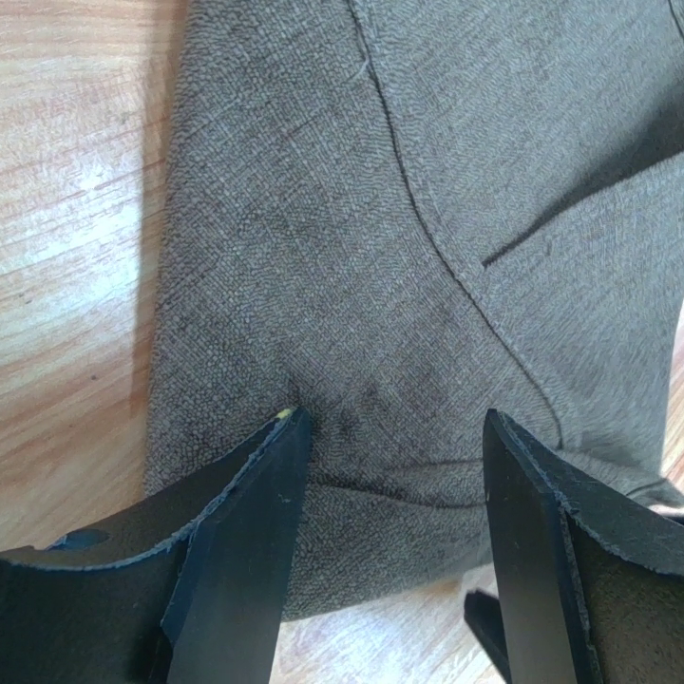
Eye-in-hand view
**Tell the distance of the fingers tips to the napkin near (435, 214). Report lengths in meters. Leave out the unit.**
0.063

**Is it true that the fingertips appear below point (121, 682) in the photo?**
no

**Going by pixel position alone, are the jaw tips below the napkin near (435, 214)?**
yes

